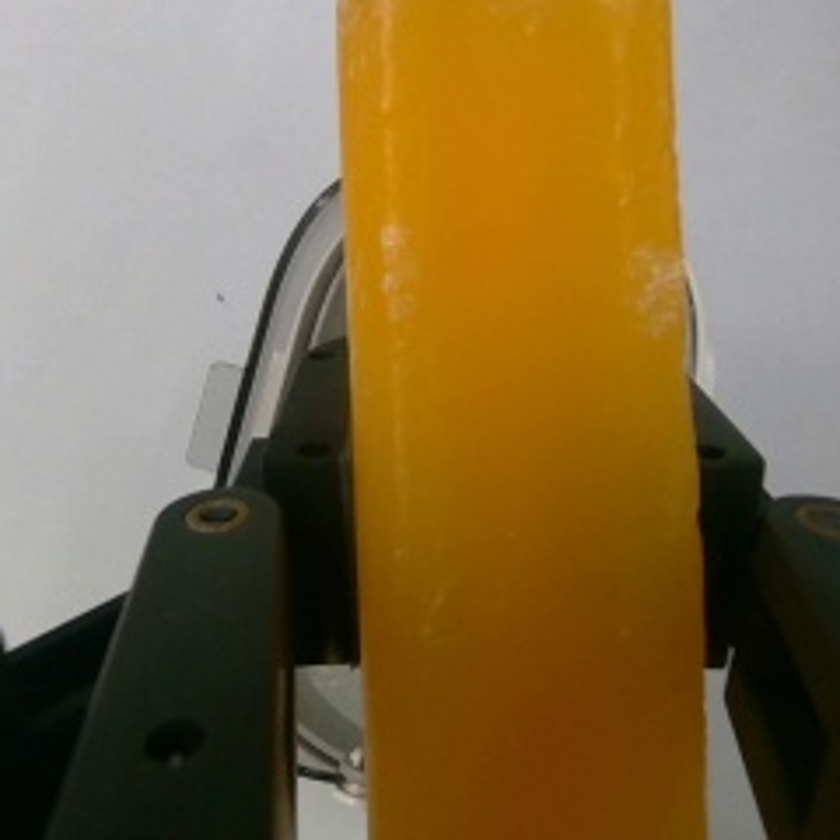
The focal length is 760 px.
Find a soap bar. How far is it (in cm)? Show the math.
Pixel: (526, 463)
Edge pixels: (355, 424), (688, 413)
Apparent size = √((688 − 355)² + (424 − 413)²) = 333 px
Real size ≈ 3.4 cm
Distance from the camera = focal length × real size ÷ apparent size = 760 × 3.4 ÷ 333 = 7.8 cm
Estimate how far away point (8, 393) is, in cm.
21.8
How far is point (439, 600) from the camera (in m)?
0.074
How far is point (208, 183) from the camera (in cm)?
21.9
